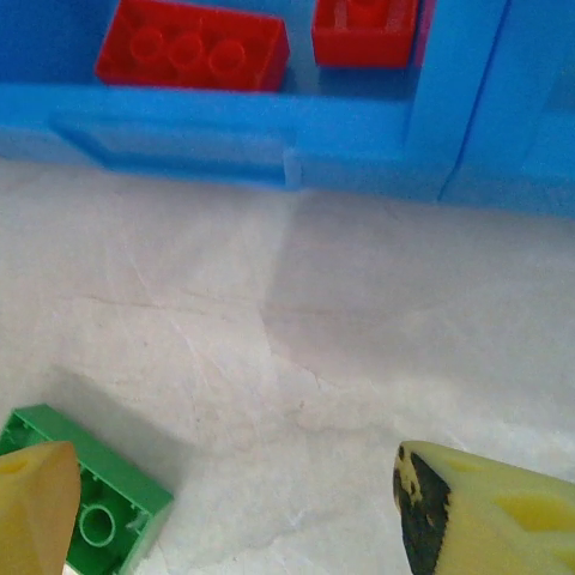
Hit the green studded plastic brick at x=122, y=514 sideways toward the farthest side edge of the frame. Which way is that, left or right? Right.
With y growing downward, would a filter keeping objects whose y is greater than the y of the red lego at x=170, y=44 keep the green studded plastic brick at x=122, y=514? Yes.
